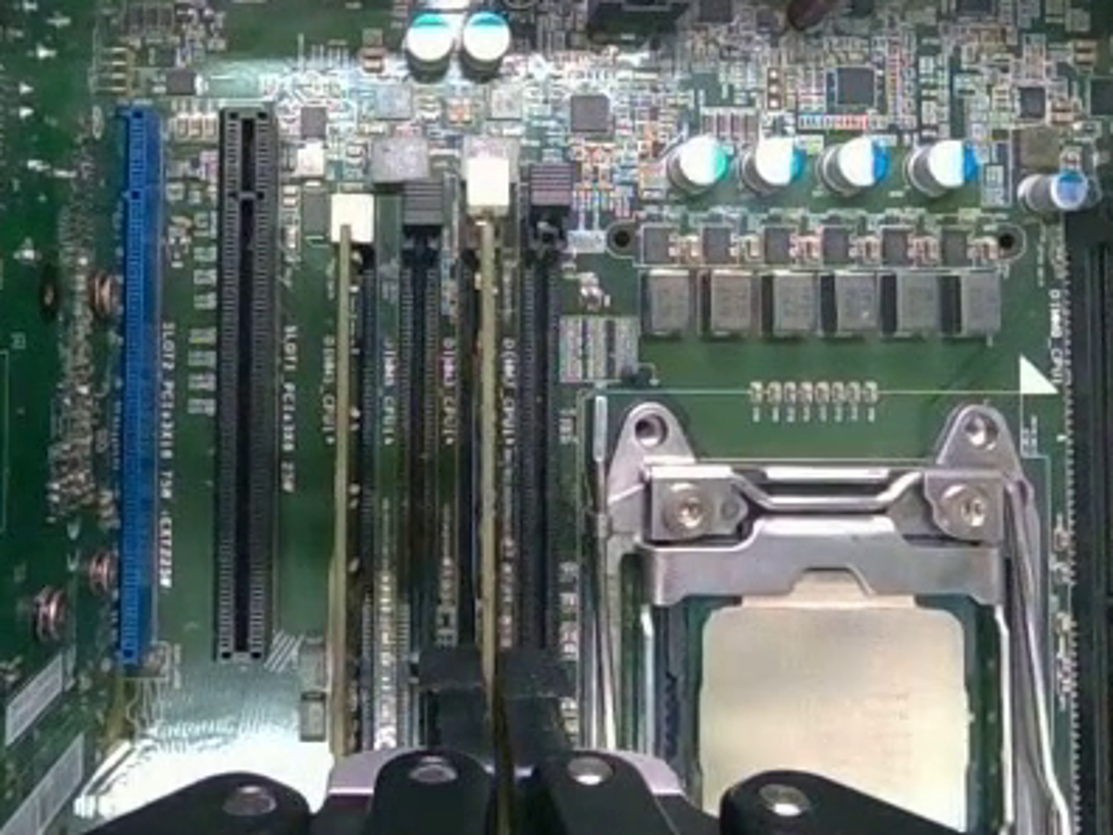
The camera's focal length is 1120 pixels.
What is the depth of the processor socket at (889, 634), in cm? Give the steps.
True size ≈ 7.3 cm
Edges: (600, 633), (1047, 636)
Apparent size = √((1047 - 600)² + (636 - 633)²) = 447 px
Depth = focal length × true size / apparent size = 1120 × 7.3 / 447 = 18.3 cm
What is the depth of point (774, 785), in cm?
10.7
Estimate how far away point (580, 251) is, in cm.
18.9
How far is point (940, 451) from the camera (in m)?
0.19
